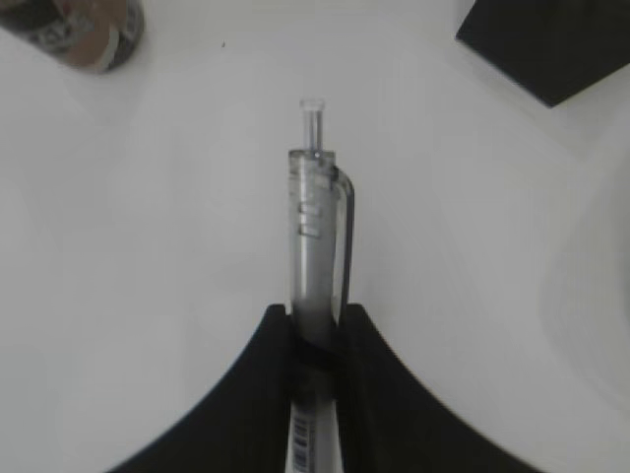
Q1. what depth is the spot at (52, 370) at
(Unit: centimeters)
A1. 30.7cm

